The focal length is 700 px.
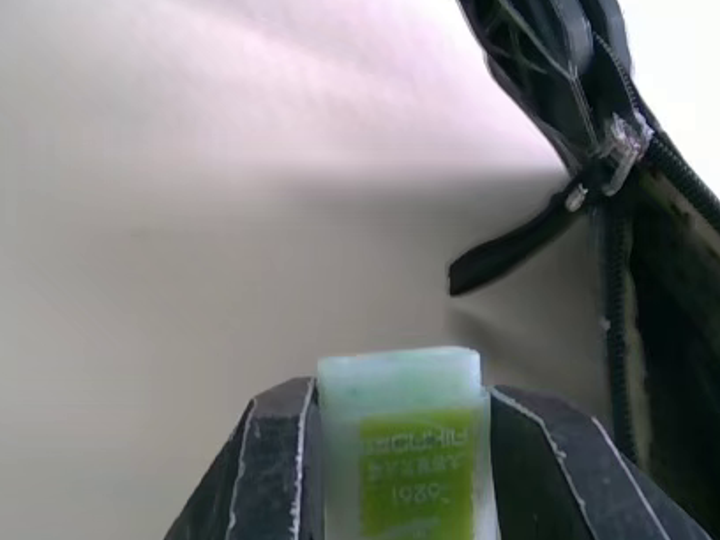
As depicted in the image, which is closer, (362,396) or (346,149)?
(362,396)

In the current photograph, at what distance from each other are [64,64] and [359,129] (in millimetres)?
91

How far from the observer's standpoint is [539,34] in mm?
150

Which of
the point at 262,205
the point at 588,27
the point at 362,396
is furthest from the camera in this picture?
the point at 262,205

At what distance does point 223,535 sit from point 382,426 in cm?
3.5

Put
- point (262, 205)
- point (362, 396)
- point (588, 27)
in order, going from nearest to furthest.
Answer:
point (362, 396)
point (588, 27)
point (262, 205)

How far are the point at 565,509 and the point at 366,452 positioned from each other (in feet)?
0.104

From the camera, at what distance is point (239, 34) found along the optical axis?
0.776 feet

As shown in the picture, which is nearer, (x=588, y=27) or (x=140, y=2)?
(x=588, y=27)

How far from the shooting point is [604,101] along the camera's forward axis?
144 millimetres

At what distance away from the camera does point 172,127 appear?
20.9 cm

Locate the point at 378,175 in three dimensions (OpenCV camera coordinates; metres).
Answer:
(0.006, -0.029, 0.217)

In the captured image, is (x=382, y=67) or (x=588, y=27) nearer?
(x=588, y=27)

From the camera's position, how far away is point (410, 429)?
3.63 inches

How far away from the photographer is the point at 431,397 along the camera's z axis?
93 mm

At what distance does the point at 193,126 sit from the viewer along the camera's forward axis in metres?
0.212

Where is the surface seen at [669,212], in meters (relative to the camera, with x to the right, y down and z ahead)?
(0.062, -0.011, 0.142)

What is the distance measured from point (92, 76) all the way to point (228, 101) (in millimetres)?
41

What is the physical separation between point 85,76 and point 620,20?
5.90 inches

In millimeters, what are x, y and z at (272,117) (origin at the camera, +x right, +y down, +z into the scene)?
(-27, -47, 221)

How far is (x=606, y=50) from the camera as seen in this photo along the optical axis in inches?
5.66

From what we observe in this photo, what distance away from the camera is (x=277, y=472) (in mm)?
70

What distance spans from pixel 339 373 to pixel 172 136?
5.35 inches
